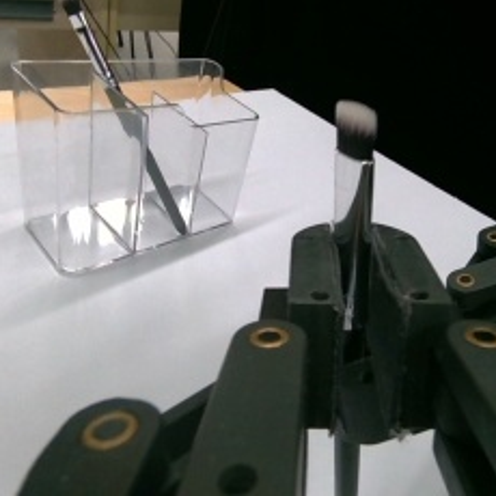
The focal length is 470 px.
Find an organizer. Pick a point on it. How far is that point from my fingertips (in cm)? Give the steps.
Where the fingertips would meet: at (344, 263), depth ≈ 11.2 cm
Organizer: at (115, 145), depth ≈ 23.4 cm
Ahead = object depth - fingertip depth = 23.4 - 11.2 = 12.2 cm
Right of the fingertips ≈ -10.3 cm
Down from the fingertips ≈ -5.2 cm
Total distance = √(ahead² + right² + down²) = √(12.2² + (-10.3)² + (-5.2)²) = 16.8 cm
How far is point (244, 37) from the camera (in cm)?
126.4
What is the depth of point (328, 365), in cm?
7.7
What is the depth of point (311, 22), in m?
1.087
